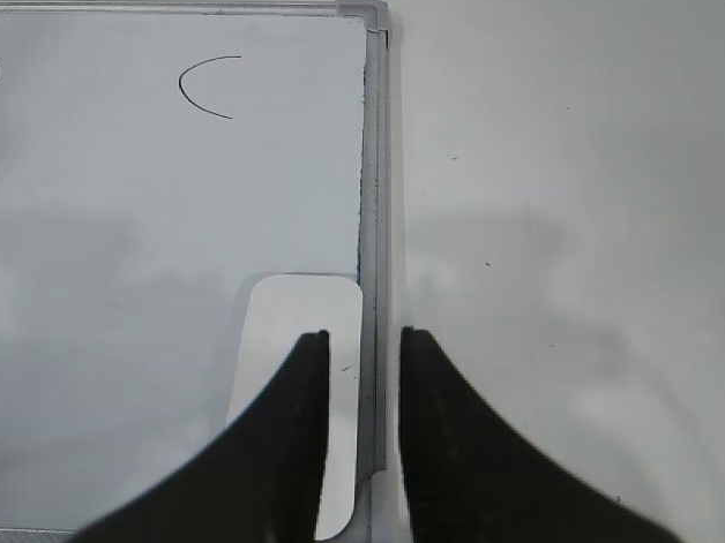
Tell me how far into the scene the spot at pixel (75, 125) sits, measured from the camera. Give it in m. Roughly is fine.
0.43

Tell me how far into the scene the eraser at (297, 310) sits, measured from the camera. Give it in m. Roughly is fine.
0.31

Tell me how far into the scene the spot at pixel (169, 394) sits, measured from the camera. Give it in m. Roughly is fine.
0.32

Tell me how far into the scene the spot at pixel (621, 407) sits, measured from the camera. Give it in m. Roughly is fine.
0.32

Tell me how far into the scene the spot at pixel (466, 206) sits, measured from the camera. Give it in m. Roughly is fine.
0.39

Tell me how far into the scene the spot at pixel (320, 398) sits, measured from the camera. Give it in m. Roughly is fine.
0.10

